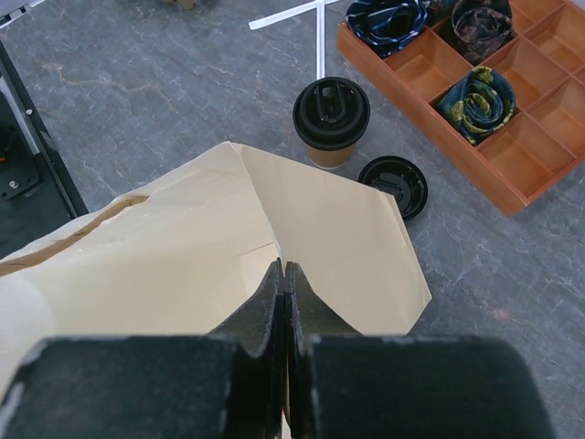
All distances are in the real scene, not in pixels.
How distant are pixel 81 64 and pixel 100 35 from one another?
0.202 feet

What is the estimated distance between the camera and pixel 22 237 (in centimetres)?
49.8

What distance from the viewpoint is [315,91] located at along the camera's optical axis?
40.4 cm

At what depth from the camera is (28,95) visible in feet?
1.873

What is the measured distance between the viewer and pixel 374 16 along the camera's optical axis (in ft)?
1.597

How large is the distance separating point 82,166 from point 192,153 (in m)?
0.167

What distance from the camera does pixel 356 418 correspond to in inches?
1.17

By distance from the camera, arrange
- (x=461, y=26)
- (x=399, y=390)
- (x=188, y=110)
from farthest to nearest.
(x=188, y=110) → (x=461, y=26) → (x=399, y=390)

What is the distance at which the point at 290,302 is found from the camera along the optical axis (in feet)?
0.329

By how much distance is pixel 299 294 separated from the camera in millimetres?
105

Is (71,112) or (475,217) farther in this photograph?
(71,112)

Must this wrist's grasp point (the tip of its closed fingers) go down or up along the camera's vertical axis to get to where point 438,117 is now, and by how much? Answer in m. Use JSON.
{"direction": "up", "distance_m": 0.151}

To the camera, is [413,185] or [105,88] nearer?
[413,185]

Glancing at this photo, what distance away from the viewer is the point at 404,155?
490 millimetres

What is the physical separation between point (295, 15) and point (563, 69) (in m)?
0.388

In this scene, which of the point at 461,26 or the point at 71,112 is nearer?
the point at 461,26

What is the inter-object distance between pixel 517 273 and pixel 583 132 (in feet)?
0.715

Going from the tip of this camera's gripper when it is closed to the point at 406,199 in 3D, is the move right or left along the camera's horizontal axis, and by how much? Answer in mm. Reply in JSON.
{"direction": "right", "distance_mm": 153}

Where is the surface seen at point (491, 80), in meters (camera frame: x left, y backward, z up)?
(-0.251, -0.443, 0.176)

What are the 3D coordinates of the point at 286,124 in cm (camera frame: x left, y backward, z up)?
(0.6, -51.7, 13.8)

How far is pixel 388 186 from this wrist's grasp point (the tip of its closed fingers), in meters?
0.356

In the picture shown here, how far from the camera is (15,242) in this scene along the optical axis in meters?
0.496

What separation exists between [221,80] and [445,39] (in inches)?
12.85

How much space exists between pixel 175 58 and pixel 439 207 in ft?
1.511

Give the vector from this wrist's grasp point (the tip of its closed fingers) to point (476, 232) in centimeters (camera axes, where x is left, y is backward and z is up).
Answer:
(-23.9, -30.3, 0.5)

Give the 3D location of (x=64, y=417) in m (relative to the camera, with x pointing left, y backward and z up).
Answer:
(0.019, -0.030, -0.017)

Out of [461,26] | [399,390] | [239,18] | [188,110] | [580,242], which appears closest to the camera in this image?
[399,390]
